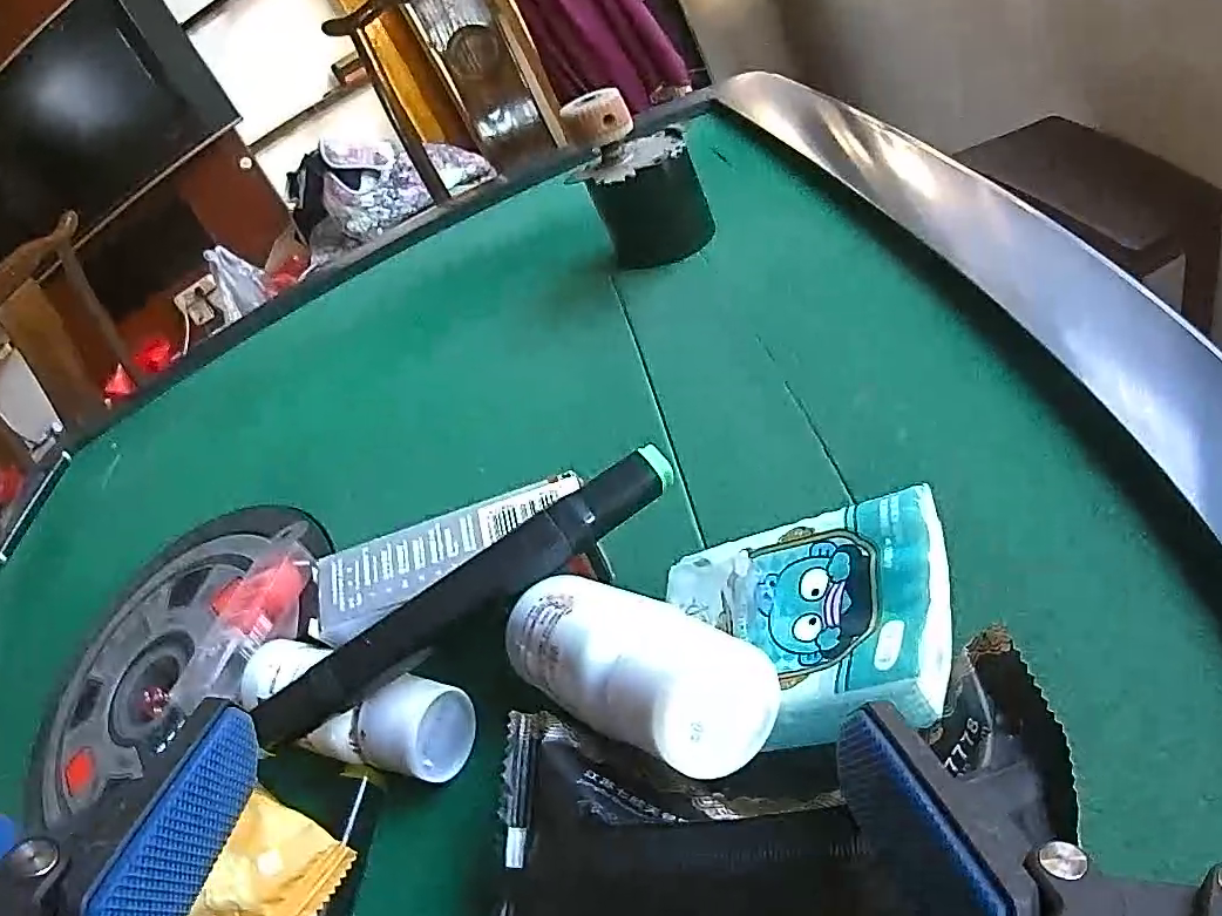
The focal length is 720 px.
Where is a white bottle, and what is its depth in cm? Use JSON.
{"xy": [639, 670], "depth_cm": 14.4}
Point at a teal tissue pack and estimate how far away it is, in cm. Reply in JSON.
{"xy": [841, 596], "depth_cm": 15.1}
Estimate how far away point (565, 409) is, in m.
0.312
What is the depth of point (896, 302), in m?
0.266
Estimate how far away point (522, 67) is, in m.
1.034
